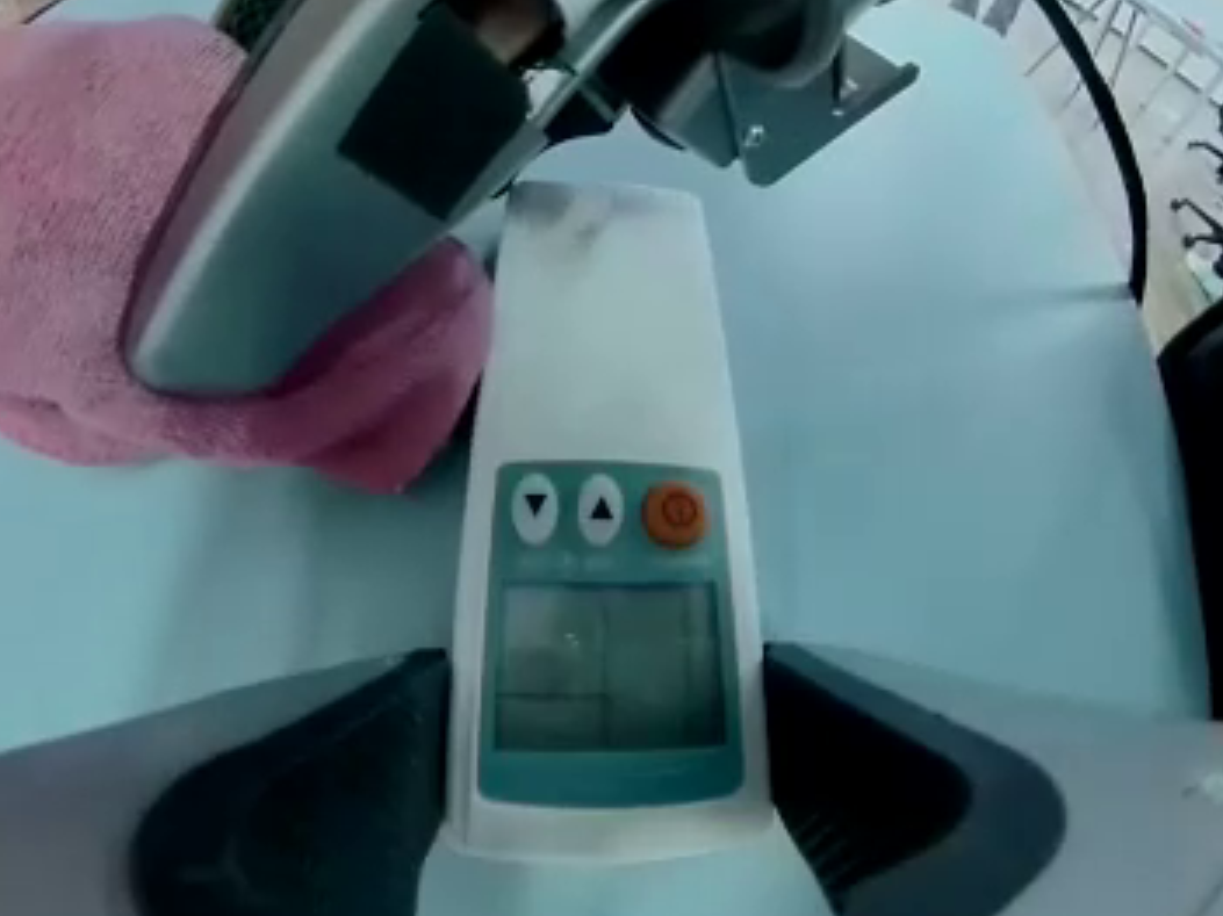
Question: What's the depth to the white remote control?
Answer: Depth: 90 millimetres.

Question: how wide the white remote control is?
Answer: Something like 52 millimetres.

